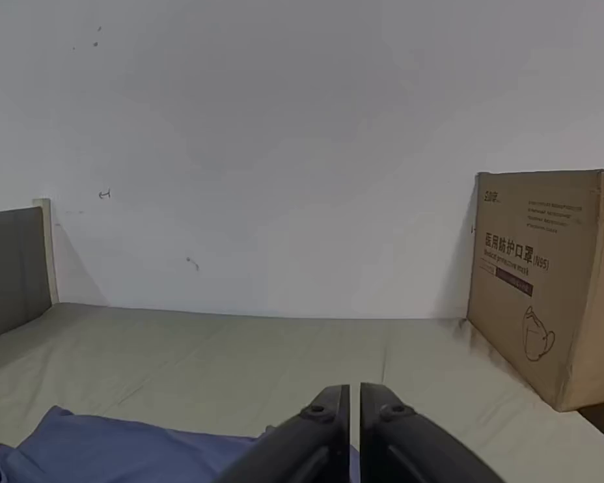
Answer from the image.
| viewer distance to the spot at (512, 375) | 750 millimeters |
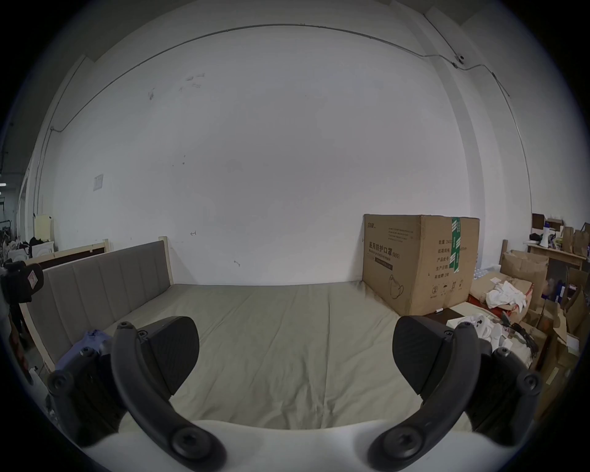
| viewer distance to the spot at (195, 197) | 1121 millimeters |
